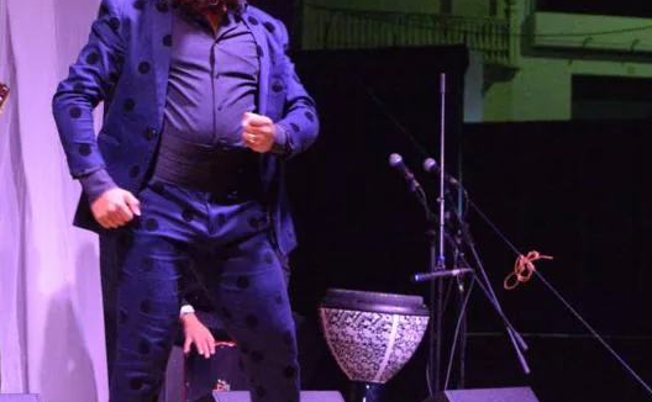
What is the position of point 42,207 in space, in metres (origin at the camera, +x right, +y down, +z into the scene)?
(-1.22, 0.03, 8.92)

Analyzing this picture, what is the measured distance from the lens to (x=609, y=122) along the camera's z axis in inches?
433

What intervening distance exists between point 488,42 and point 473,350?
19.4 metres

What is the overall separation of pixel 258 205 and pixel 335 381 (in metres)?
5.22

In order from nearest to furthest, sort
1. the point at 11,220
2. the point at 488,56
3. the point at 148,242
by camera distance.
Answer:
the point at 148,242
the point at 11,220
the point at 488,56

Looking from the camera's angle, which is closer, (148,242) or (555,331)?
(148,242)

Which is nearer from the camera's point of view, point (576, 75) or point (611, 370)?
point (611, 370)

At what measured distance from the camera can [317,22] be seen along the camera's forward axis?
96.0ft

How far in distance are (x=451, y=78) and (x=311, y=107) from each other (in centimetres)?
454

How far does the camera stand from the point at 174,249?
4.76 meters

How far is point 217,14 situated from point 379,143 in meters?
5.02

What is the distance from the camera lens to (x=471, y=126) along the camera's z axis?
11.1m

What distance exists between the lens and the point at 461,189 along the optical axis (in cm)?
889

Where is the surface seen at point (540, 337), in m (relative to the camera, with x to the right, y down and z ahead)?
(1.24, 0.79, 12.08)

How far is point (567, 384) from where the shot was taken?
12197mm

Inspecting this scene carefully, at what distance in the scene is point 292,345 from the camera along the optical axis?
15.9ft

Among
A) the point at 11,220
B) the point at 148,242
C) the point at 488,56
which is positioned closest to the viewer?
the point at 148,242

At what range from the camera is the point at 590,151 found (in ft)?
36.3

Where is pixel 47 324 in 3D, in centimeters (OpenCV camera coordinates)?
(-119, 53, 887)

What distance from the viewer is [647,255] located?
35.8ft

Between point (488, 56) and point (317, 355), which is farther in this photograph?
point (488, 56)

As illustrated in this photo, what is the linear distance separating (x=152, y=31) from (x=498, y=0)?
87.1ft

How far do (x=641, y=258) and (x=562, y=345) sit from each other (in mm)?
1471
